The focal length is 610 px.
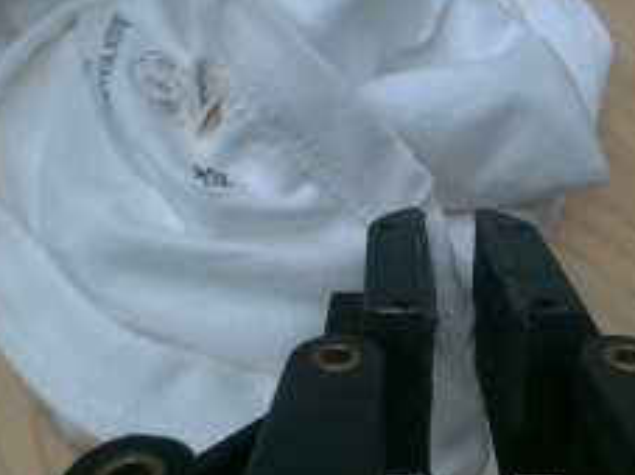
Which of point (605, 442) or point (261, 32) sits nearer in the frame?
point (605, 442)

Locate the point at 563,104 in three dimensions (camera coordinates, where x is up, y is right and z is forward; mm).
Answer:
(23, 43, 102)

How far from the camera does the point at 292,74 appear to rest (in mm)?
92

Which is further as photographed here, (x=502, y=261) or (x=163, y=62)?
(x=163, y=62)

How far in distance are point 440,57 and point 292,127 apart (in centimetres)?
3.7

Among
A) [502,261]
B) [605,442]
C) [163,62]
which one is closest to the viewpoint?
[605,442]

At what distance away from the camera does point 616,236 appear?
0.142 metres

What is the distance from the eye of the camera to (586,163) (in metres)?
0.104

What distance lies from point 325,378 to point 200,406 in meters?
0.041

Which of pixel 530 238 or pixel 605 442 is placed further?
pixel 530 238

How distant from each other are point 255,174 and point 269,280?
17 millimetres

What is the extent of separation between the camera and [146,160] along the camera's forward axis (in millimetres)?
102

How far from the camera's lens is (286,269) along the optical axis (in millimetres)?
96

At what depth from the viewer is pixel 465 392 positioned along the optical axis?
91mm

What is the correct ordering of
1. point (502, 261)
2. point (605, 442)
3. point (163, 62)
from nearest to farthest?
point (605, 442), point (502, 261), point (163, 62)

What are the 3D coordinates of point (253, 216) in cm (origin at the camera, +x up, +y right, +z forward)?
(0.3, -1.0, 9.5)

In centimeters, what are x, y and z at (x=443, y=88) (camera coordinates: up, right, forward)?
(2.4, 2.1, 9.7)

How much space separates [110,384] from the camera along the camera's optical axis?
10.2 centimetres

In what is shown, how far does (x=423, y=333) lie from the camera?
0.236ft

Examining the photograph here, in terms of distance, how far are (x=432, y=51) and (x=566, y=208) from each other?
6.1cm

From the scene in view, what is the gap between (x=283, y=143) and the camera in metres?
0.094

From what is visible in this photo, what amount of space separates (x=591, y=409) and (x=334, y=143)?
0.053m

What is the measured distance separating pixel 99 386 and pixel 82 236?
0.024 meters
